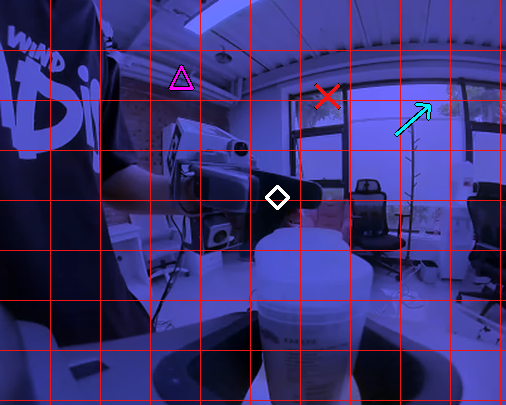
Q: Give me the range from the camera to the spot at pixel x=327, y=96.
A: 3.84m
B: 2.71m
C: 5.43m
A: B: 2.71m
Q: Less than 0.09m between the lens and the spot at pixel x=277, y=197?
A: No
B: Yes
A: A: No
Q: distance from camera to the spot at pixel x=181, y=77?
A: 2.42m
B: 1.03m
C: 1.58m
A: A: 2.42m
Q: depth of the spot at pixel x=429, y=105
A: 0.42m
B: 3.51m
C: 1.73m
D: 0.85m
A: C: 1.73m
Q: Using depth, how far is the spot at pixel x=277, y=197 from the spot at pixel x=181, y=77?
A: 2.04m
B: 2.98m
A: B: 2.98m
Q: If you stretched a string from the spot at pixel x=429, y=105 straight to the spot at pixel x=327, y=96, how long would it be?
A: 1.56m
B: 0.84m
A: A: 1.56m
